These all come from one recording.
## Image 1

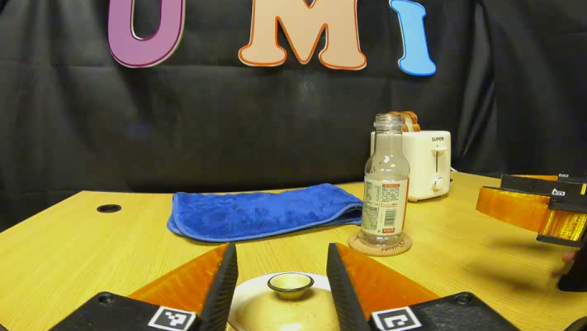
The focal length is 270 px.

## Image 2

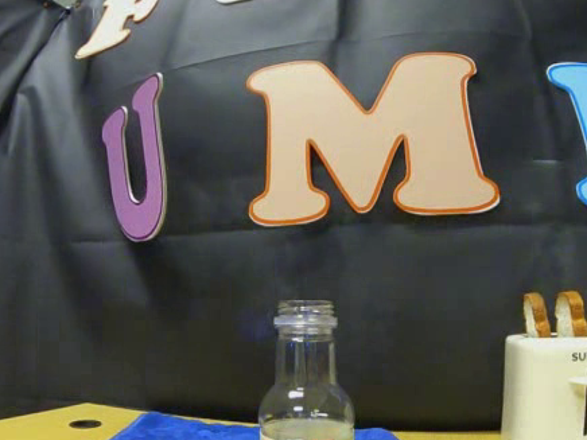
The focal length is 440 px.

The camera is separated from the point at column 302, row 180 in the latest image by 66.9 cm.
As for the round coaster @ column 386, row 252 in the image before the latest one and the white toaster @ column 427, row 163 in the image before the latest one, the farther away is the white toaster.
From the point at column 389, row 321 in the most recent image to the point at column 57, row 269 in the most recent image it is 69.7 cm.
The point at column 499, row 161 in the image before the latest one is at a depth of 76.6 cm.
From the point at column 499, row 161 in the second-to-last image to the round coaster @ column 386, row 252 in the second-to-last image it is 79.2 cm.
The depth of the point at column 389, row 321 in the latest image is 57.6 cm.
